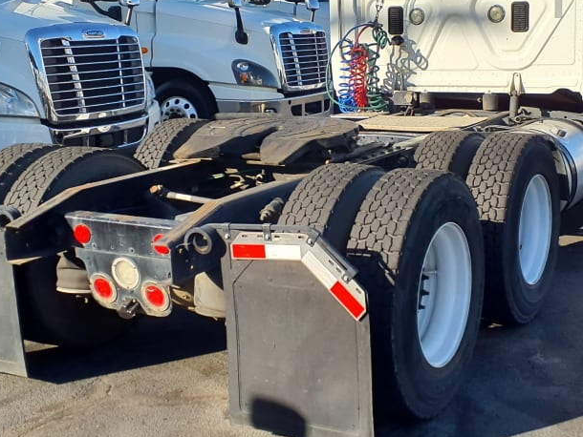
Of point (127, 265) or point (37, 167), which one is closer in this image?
point (127, 265)

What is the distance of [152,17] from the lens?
10.4m

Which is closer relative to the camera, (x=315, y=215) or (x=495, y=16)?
(x=315, y=215)

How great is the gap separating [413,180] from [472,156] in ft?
4.65

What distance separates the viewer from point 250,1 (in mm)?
13537

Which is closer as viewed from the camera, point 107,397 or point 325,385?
point 325,385

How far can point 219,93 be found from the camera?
10390 millimetres

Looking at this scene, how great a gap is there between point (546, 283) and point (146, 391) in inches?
98.2

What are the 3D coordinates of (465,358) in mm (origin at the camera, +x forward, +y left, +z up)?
(4152, -814, -649)

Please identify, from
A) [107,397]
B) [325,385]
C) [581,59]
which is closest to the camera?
[325,385]

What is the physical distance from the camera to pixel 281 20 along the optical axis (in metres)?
10.7

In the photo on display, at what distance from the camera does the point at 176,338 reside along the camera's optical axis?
4.97 metres

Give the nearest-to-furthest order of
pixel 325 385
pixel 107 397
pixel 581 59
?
pixel 325 385, pixel 107 397, pixel 581 59

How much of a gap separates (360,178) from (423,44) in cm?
348

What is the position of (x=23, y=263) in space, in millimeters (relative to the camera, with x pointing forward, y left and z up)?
(4118, 1219, -202)

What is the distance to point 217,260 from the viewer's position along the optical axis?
362cm

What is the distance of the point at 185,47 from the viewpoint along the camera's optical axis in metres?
10.3

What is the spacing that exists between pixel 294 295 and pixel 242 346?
1.10 feet

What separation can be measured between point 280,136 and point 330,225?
1430 mm

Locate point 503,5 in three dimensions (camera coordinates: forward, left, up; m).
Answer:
(6.63, -1.63, 1.64)

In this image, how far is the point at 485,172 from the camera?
194 inches

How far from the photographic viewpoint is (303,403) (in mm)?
3461

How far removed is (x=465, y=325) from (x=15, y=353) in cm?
209
